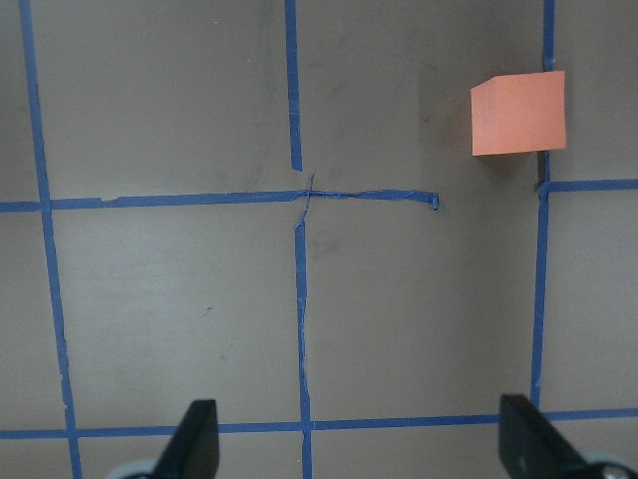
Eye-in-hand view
<question>Reading the image from left to right, which do you come to first, the orange block @ column 516, row 109 or the blue tape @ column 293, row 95?</question>
<answer>The blue tape</answer>
<question>Suppose a calibration error shifted a marker from the orange block @ column 516, row 109 to the blue tape. In which direction is the shift, right or left?</question>
<answer>Left</answer>
